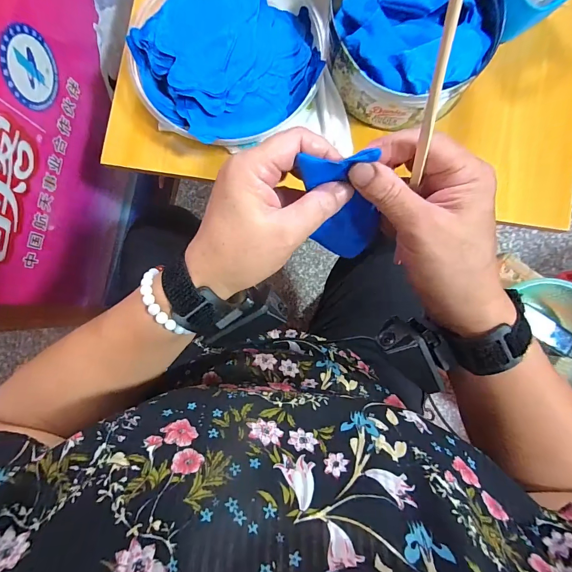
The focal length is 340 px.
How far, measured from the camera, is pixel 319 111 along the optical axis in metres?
0.44

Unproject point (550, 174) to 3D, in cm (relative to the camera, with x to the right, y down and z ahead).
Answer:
(32.4, -13.7, 43.2)

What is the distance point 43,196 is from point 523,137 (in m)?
0.64

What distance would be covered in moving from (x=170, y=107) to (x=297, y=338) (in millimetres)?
320

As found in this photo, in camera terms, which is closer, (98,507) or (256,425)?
(98,507)

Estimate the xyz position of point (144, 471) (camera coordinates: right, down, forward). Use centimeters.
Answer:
(-7.6, 9.9, 18.0)

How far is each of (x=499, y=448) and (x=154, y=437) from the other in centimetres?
25.8

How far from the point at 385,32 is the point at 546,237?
796 mm

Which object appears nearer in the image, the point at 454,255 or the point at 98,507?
the point at 98,507

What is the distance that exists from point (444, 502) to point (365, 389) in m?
0.14

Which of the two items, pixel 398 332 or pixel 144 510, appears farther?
pixel 398 332

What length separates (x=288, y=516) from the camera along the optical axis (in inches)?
7.07

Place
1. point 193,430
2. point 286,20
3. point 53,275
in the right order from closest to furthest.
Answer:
point 193,430 < point 286,20 < point 53,275

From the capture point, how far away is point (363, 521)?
0.18 m

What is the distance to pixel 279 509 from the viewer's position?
18.0 centimetres

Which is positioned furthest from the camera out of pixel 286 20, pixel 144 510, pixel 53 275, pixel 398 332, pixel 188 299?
pixel 53 275

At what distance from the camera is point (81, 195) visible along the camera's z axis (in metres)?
0.55

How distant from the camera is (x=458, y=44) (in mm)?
366

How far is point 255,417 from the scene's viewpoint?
0.736ft

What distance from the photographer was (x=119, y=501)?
16.7 centimetres

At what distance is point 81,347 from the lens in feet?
0.80

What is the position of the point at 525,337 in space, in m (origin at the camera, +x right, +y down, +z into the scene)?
(0.158, 0.034, 0.233)

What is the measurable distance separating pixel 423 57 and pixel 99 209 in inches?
21.40
